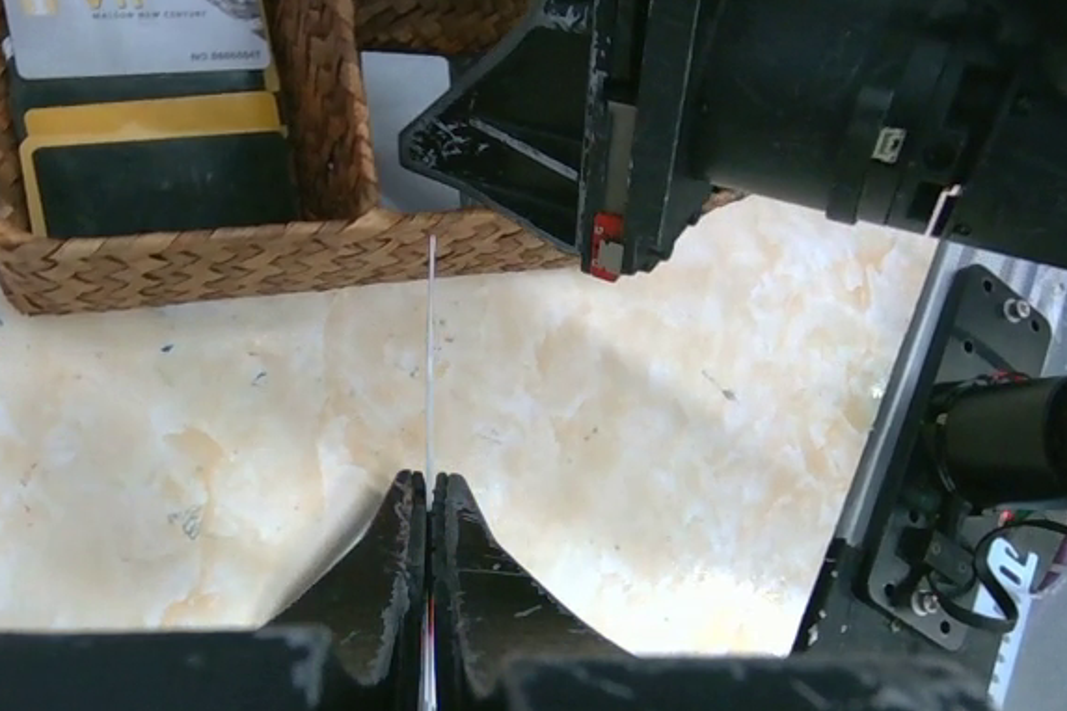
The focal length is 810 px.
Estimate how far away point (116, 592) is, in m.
0.272
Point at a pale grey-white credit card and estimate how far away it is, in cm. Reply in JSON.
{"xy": [142, 13], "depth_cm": 28.1}
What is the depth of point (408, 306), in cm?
32.2
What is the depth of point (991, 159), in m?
0.155
